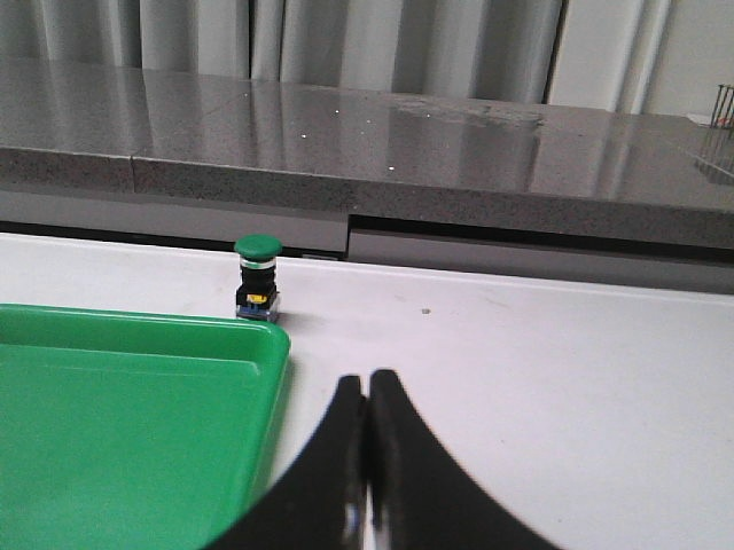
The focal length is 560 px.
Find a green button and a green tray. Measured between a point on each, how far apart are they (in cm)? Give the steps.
Green button: at (254, 246), depth: about 46.5 cm
Green tray: at (135, 415), depth: about 38.7 cm
Difference across the image: about 13.4 cm
Depth difference = 46.5 - 38.7 = 7.8 cm
Distance = sqrt(difference across the image^2 + depth difference^2) = sqrt(13.4^2 + 7.8^2) = 15.5 cm
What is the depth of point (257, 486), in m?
0.337
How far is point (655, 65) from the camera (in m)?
1.128
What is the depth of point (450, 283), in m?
0.601
